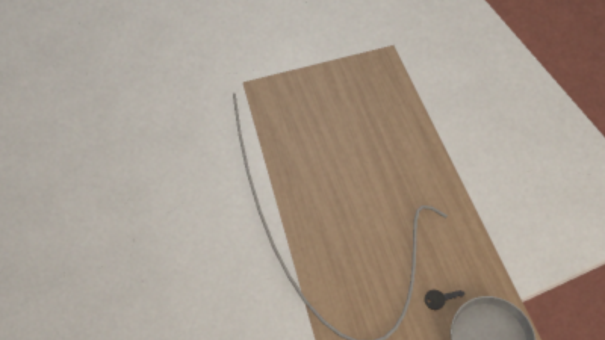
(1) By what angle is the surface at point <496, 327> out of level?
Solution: 0 deg
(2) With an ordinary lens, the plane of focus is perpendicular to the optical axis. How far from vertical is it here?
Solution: 58 deg
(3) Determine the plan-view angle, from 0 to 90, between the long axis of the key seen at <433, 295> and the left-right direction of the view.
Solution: 2 deg
